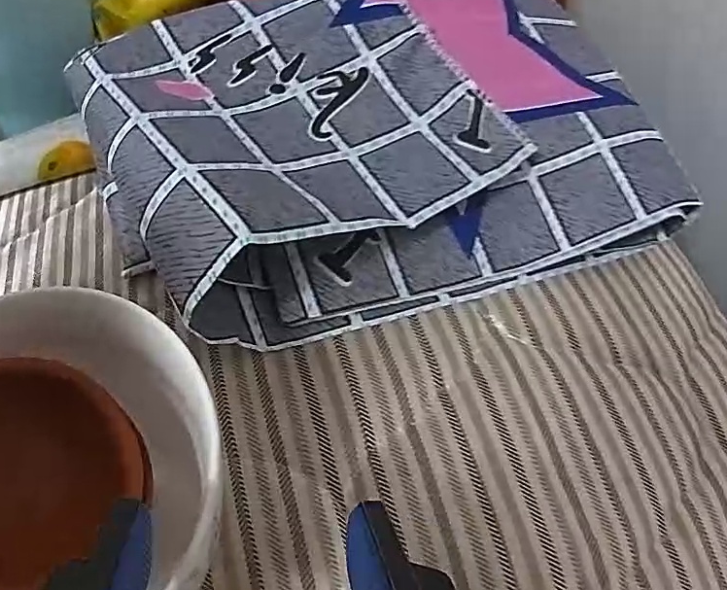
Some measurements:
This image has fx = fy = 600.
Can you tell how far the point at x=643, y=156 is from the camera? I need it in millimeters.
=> 258 mm
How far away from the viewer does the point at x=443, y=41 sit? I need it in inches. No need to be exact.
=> 11 in
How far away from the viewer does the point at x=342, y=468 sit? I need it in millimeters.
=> 198 mm
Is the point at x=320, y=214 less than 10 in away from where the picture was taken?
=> Yes
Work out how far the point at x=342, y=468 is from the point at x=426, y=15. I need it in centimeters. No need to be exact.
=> 22 cm
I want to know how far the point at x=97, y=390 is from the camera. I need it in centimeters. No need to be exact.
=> 16 cm
